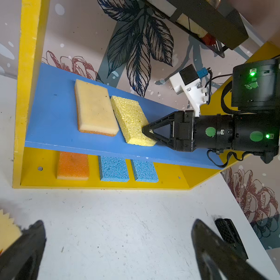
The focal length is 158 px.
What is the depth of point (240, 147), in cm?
24.7
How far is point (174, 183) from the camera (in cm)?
50.6
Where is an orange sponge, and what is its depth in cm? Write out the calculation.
Position in the image: (72, 166)
Opposite edges: (57, 164), (88, 168)
Size in the image = √((88 - 57)² + (168 - 164)²) = 31 px
Physical size ≈ 6.8 cm
Distance from the camera = focal length · physical size / size in the image = 158 · 6.8 / 31 = 34.7 cm
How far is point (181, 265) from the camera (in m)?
0.367
